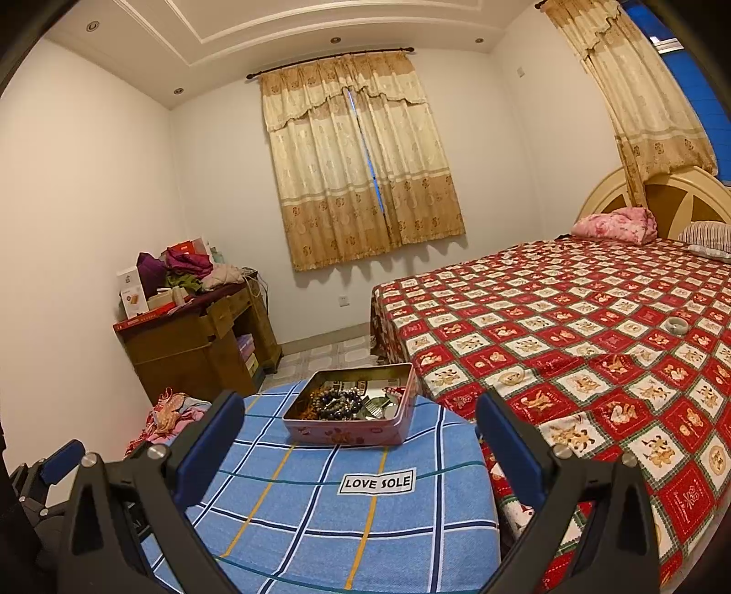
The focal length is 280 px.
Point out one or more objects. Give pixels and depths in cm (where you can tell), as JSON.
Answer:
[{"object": "bed", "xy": [570, 329], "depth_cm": 50.8}, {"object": "blue checked cloth", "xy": [319, 502], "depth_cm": 29.2}, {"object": "striped pillow", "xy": [705, 230]}]

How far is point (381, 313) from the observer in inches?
50.54

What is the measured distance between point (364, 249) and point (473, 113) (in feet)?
5.639

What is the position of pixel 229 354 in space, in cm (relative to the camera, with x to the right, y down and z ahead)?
(-69.4, 23.1, 140.5)

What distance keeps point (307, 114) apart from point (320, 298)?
1628 millimetres

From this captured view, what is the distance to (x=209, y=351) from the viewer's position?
121.9 centimetres

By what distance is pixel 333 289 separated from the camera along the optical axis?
2.375 meters

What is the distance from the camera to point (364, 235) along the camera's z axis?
2.215 meters

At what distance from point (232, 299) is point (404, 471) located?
5.288ft

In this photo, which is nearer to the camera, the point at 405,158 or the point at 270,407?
the point at 270,407

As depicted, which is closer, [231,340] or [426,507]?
[426,507]

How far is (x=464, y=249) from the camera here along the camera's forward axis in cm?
233.2

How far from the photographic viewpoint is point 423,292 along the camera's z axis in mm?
1145

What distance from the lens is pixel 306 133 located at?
1971mm

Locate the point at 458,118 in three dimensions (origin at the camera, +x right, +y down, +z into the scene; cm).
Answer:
(92.4, -176.9, 198.9)

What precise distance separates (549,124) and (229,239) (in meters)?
3.022

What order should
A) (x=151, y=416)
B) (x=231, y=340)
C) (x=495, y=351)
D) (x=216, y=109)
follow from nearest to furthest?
(x=495, y=351), (x=151, y=416), (x=231, y=340), (x=216, y=109)

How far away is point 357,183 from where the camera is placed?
210.9cm
